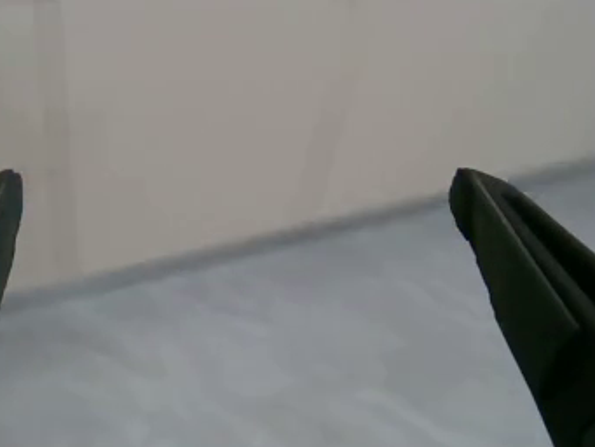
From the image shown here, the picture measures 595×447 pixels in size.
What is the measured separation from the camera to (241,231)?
1.080 m

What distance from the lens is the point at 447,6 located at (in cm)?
90.5

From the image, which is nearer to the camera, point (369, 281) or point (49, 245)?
point (49, 245)

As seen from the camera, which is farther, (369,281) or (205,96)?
(369,281)

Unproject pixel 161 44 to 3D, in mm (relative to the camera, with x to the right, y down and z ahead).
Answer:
(-172, -227, 698)

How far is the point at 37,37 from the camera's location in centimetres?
59.5

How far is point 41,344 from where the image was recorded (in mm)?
877

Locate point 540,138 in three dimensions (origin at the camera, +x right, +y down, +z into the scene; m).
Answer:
(0.517, -0.186, 1.334)

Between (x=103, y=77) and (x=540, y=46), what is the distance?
796mm

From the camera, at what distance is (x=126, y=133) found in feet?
2.504

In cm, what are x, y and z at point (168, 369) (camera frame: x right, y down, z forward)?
(-21.1, 23.8, 91.9)

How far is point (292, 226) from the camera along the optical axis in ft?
3.760

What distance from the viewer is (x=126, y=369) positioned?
0.897 metres

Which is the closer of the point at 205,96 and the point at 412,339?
the point at 205,96

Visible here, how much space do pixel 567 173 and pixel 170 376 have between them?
107.0 centimetres

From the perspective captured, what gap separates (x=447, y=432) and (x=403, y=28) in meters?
0.647

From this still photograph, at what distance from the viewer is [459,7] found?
0.919 metres

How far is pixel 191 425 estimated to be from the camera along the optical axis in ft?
2.881

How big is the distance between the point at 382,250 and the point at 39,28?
0.822 meters

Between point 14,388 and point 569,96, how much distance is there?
1.195 m

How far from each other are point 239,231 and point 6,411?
50.2 centimetres
